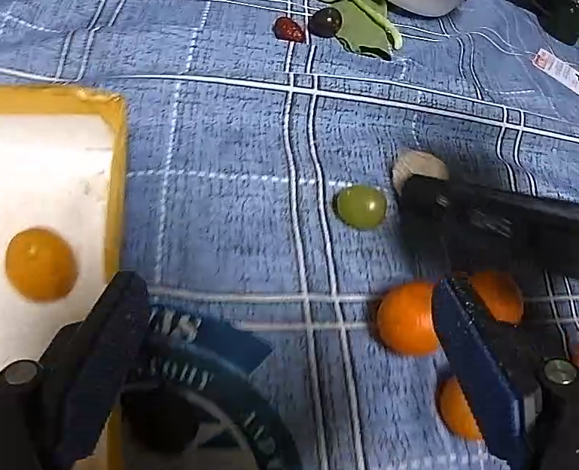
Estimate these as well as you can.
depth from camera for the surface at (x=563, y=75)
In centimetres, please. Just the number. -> 41
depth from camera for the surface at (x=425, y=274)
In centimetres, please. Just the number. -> 24
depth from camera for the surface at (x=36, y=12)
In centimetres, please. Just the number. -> 29
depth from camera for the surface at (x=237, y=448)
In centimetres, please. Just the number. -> 17
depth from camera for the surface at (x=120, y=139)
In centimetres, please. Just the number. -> 20
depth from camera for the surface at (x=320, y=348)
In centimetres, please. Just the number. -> 21
